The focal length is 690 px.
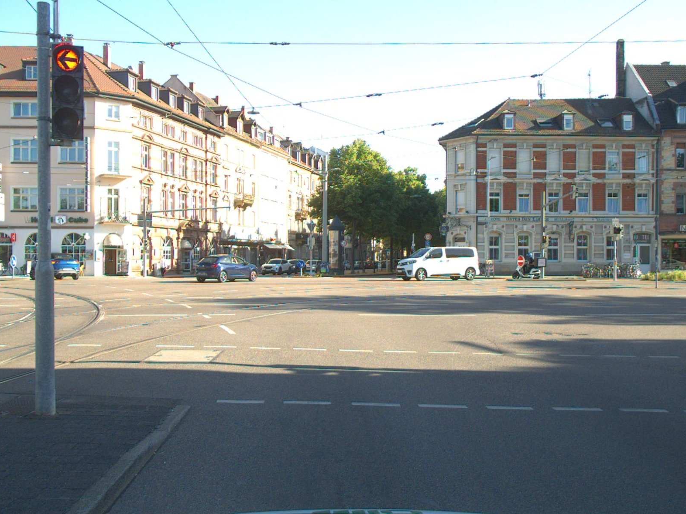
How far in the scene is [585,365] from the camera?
987 cm

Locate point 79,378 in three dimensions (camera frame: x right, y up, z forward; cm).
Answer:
(-299, -131, 780)

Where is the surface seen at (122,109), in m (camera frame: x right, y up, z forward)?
(-18.56, 11.85, 57.96)

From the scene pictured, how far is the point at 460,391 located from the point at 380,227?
7233cm

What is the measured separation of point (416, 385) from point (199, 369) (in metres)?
2.70

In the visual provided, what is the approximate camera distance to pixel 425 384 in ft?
26.8

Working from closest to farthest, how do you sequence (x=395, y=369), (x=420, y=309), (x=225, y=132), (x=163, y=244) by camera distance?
(x=395, y=369), (x=420, y=309), (x=163, y=244), (x=225, y=132)

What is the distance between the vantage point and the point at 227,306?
1880cm

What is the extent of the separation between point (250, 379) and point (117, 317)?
324 inches

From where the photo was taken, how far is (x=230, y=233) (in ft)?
258

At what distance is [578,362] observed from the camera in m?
10.1

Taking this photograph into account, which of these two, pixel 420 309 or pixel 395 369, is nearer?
pixel 395 369

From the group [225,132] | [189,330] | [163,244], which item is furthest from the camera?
[225,132]

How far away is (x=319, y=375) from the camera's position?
8.53m

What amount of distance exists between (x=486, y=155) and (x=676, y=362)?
162 ft

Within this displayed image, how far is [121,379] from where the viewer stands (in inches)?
309

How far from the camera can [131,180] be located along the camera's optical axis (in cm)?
5850

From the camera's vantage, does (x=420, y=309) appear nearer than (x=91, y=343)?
No

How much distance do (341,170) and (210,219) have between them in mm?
15770

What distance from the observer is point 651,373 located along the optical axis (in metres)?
9.33

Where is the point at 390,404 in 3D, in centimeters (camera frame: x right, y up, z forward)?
(48, -143, 707)

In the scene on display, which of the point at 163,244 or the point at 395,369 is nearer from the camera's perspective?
the point at 395,369

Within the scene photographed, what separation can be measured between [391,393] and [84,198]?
54.6 meters
